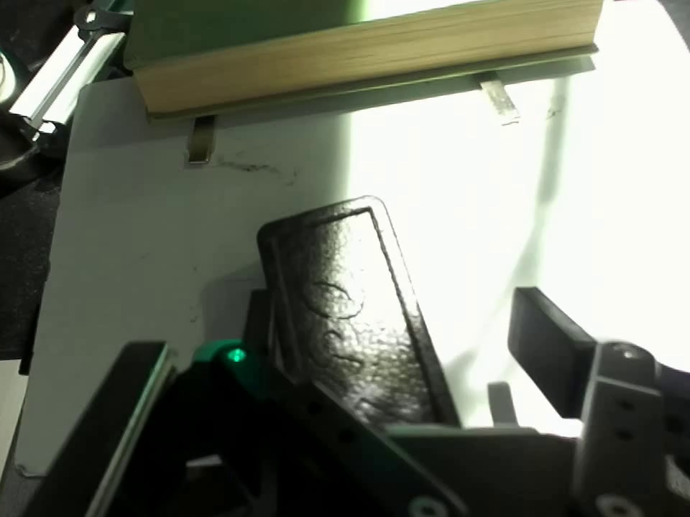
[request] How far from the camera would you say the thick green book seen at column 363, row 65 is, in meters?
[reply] The depth is 0.245 m.
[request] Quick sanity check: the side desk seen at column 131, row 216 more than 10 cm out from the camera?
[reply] yes
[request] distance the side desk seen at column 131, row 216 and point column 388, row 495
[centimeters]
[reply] Close to 20.6 cm.
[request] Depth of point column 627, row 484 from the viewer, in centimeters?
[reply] Around 7.8 cm.
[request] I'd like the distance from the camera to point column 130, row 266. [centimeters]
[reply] It's roughly 22.9 cm from the lens.
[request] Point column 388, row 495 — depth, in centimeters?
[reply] Maybe 7.2 cm.
